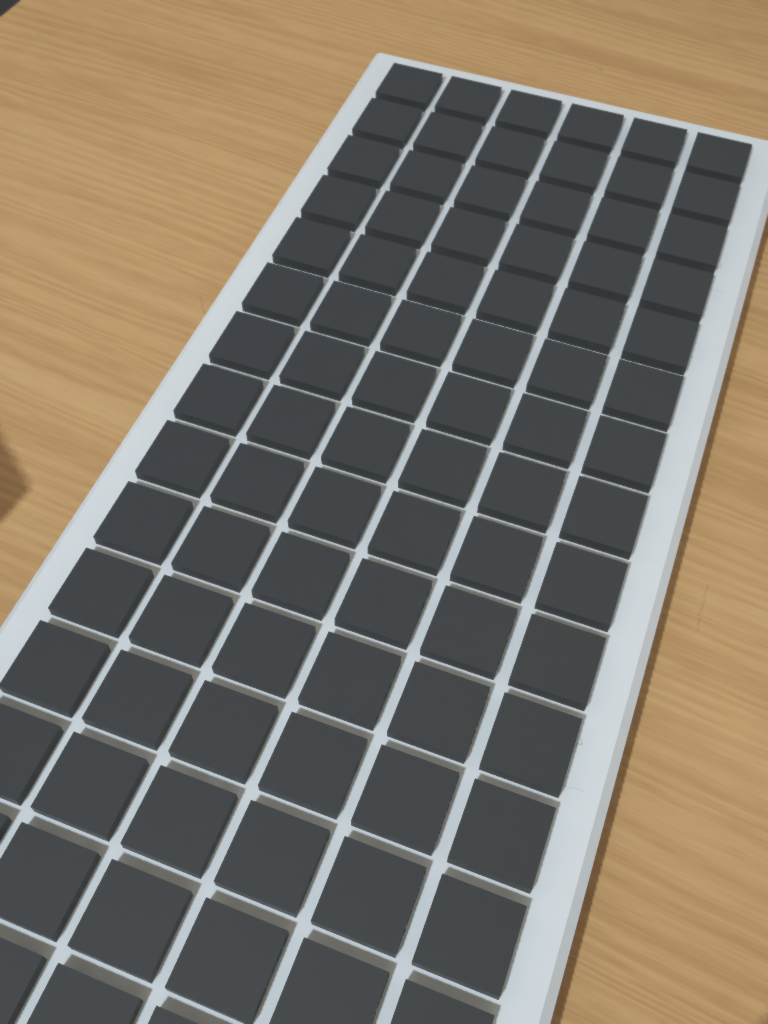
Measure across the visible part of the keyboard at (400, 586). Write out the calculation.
Physical size ≈ 12.9 cm
Edge pixels: (83, 501), (649, 653)
Apparent size = √((649 - 83)² + (653 - 501)²) = 586 px
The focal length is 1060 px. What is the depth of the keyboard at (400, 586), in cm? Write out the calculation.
Distance = focal length · physical size / apparent size = 1060 · 12.9 / 586 = 23.3 cm
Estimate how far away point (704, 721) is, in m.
0.227
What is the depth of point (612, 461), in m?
0.244
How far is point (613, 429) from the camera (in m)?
0.249
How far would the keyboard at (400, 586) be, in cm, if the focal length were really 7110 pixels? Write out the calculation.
Distance = focal length · physical size / apparent size = 7110 · 12.9 / 586 = 156.5 cm
